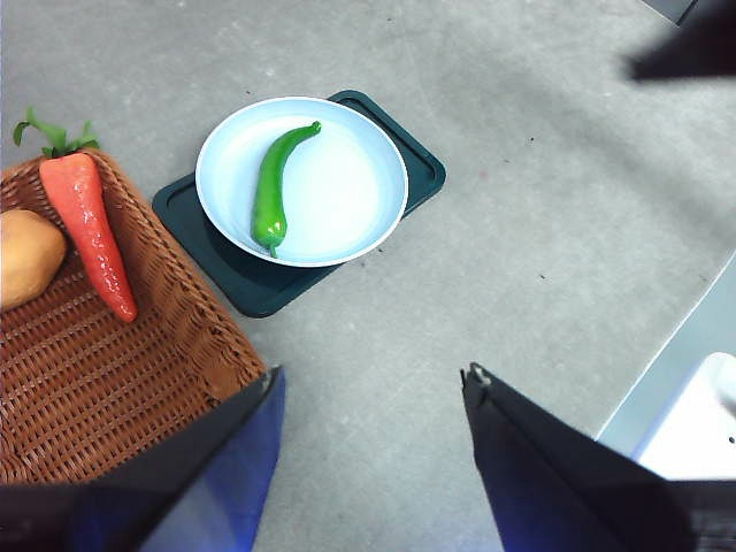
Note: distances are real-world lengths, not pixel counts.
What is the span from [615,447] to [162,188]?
0.474 meters

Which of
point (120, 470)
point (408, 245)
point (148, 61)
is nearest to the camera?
point (120, 470)

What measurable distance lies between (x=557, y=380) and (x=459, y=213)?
19.2 cm

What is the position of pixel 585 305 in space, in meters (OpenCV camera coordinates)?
(0.206, 0.028, 0.517)

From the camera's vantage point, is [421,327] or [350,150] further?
[350,150]

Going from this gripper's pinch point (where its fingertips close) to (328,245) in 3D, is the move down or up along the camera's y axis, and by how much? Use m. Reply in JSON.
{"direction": "up", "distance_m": 0.056}

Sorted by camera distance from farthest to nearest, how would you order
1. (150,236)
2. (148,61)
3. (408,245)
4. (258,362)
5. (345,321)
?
1. (148,61)
2. (408,245)
3. (345,321)
4. (150,236)
5. (258,362)

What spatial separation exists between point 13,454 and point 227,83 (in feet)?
1.347

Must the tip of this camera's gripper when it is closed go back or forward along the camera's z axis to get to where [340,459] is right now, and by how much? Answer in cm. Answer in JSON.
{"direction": "forward", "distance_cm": 27.9}

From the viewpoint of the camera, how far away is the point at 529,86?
2.157 ft

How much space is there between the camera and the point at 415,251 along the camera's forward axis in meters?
0.516

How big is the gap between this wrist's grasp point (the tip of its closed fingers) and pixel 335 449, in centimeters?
30.5

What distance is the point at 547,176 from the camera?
0.591 metres

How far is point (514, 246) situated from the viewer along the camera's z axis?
1.763 ft

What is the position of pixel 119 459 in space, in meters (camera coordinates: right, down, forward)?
(-0.184, 0.131, 0.375)

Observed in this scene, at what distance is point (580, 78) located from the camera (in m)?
0.681

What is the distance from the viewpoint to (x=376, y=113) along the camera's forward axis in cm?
59.0

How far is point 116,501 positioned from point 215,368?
348 millimetres

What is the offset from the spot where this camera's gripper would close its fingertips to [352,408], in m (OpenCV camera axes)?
(-0.020, 0.083, 0.300)

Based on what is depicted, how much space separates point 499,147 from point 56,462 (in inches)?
20.28

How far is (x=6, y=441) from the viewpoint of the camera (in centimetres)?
36.6

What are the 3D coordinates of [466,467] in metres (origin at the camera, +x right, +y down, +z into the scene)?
(0.073, 0.155, 0.424)

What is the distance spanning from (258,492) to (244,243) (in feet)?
1.204

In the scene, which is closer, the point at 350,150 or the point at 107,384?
the point at 107,384

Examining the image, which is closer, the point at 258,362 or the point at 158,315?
the point at 258,362

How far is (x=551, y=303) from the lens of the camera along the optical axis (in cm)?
51.2

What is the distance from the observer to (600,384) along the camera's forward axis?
478mm
